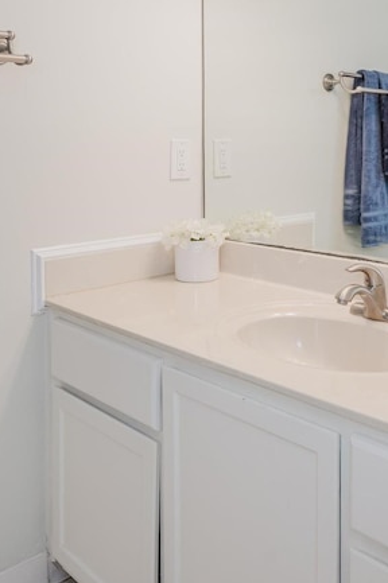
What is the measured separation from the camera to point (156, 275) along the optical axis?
1.98 m

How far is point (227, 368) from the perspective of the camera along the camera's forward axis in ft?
3.88

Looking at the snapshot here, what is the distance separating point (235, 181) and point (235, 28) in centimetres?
48

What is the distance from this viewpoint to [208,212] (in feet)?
6.77

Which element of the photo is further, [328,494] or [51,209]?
[51,209]

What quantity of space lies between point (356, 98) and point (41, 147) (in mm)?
852

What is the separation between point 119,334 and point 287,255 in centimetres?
57

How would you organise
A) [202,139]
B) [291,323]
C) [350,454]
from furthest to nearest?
[202,139] > [291,323] > [350,454]

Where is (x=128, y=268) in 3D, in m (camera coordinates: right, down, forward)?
(-0.19, -0.08, 1.90)

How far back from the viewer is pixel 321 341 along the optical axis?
1.51 metres

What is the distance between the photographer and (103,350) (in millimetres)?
1540

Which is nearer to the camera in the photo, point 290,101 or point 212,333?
point 212,333

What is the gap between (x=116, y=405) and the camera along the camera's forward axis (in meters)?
1.51

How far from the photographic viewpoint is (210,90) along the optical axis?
77.2 inches

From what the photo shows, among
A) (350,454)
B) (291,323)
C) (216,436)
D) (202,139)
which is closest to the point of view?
(350,454)

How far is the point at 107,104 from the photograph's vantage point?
1.77 meters

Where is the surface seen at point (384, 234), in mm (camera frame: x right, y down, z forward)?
(492, -148, 1572)

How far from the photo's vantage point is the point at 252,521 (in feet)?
3.92

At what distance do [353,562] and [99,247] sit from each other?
3.62ft

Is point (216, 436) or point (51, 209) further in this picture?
point (51, 209)

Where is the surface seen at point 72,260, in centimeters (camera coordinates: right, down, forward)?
(-33, -10, 178)

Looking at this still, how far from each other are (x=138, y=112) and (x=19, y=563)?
127 cm

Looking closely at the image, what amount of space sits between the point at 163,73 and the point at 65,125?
0.38 meters
